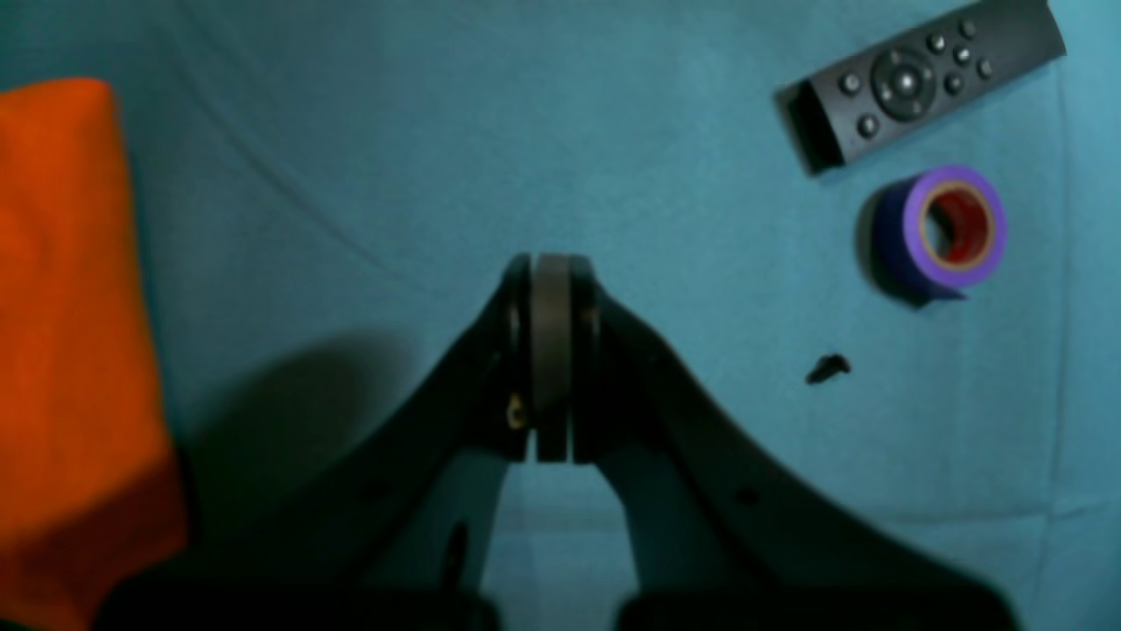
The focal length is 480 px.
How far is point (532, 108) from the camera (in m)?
0.179
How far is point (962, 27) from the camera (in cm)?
20.1
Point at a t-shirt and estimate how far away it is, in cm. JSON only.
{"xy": [71, 308], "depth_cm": 14.0}
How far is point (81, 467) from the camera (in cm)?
14.0
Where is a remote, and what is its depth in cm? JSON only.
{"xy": [920, 83], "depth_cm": 19.5}
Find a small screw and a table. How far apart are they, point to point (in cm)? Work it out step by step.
Small screw: pixel (828, 368), depth ≈ 20.1 cm
Table: pixel (350, 176), depth ≈ 16.5 cm
Gap across the image ≈ 19.7 cm
Depth gap = 20.1 - 16.5 = 3.6 cm
Total distance = √(gap across the image² + depth gap²) = √(19.7² + 3.6²) = 20.0 cm
